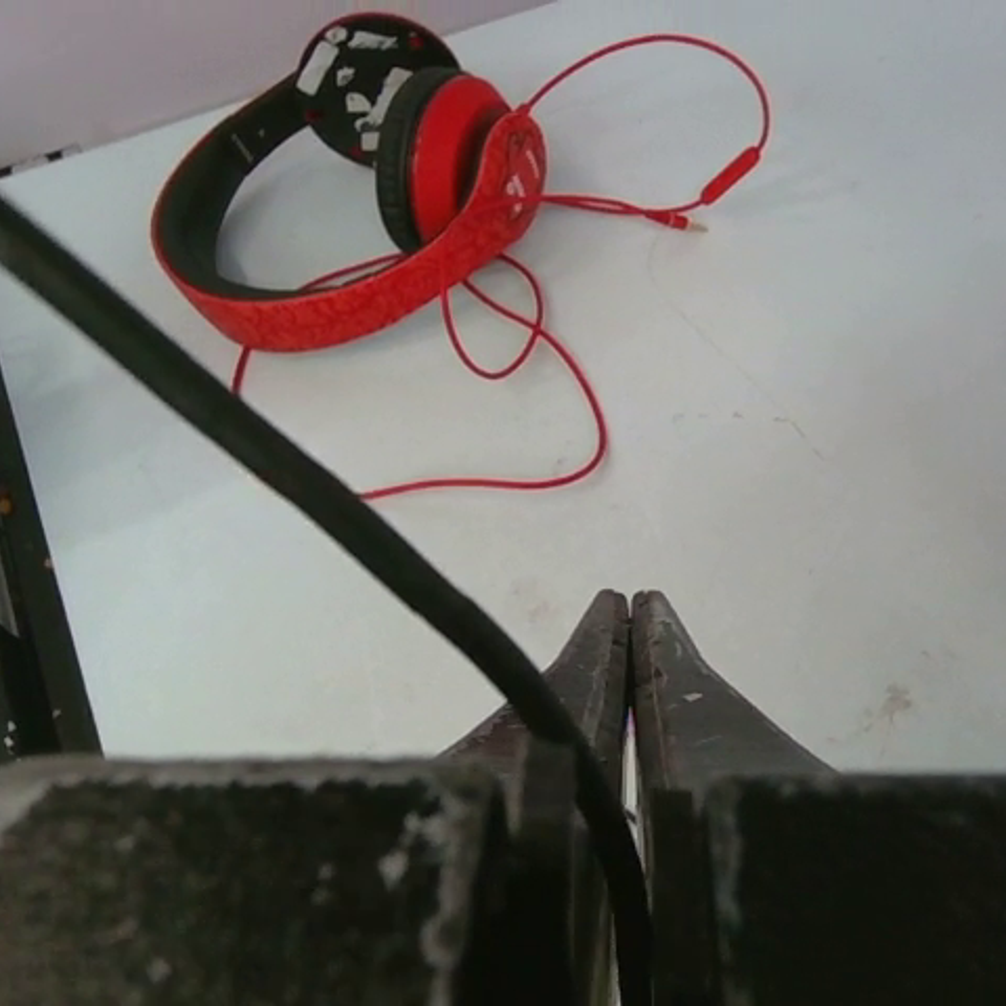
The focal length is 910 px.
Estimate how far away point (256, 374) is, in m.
0.429
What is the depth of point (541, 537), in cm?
38.0
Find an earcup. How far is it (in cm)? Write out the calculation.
Position in the image: (449, 105)
Opposite edges: (388, 234), (464, 75)
Size in the image = √((464 − 388)² + (234 − 75)²) = 176 px
Physical size ≈ 7.9 cm
Distance from the camera = focal length × physical size ÷ size in the image = 910 × 7.9 ÷ 176 = 40.8 cm
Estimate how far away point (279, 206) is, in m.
0.491
